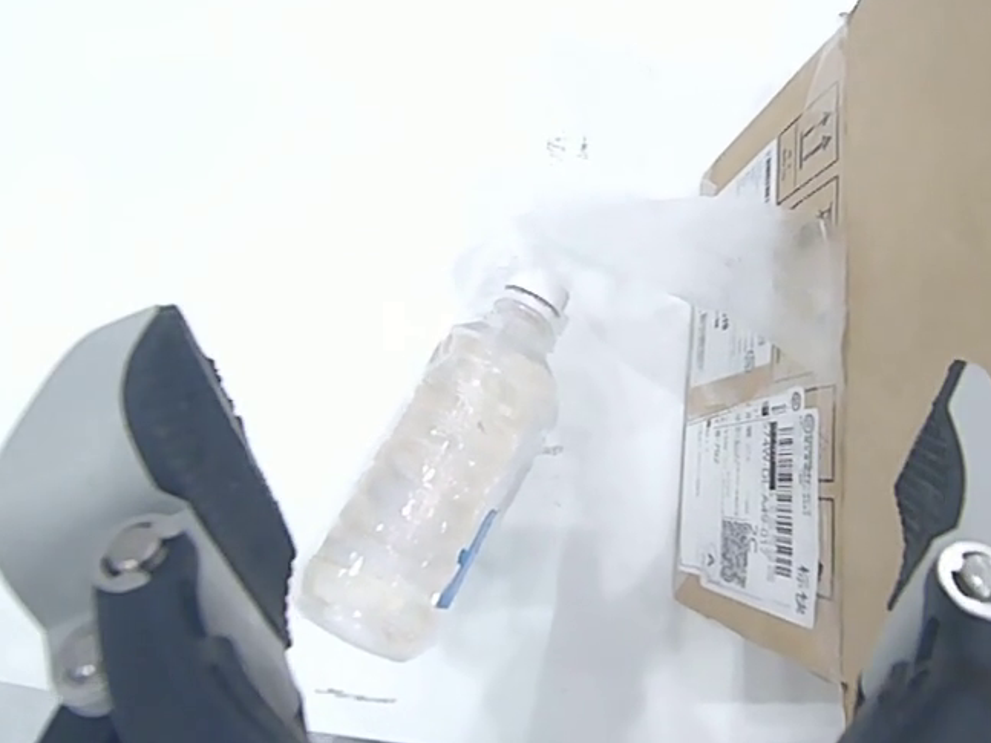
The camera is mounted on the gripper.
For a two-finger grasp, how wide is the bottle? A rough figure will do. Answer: 6 centimeters
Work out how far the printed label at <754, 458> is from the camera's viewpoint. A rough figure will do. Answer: 29 centimeters
